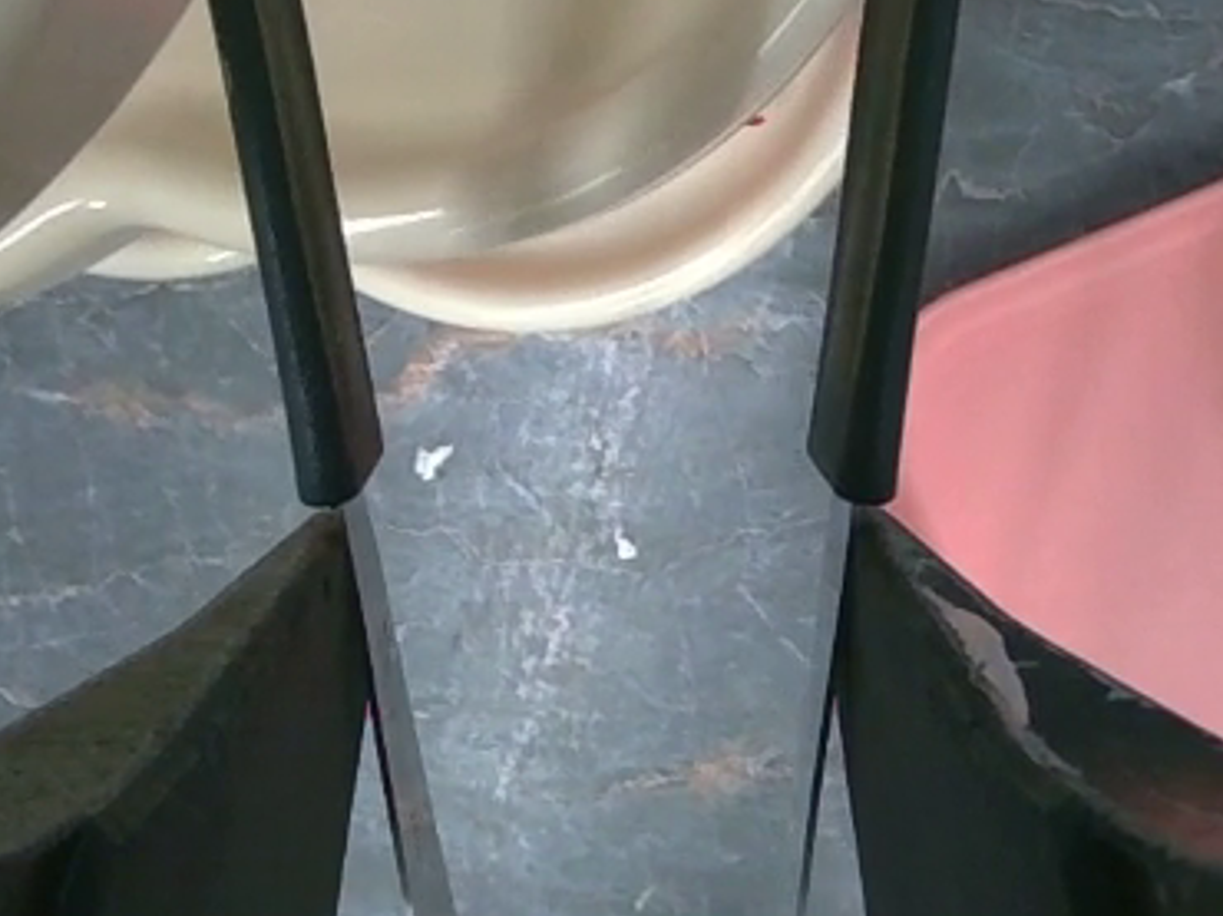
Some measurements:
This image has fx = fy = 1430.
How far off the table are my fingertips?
I'd estimate 161 mm.
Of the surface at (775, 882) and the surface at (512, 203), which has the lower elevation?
The surface at (775, 882) is lower.
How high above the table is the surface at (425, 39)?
It's 133 mm up.
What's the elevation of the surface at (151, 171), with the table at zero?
Its height is 140 mm.
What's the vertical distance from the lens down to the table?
The camera is at 302 mm.
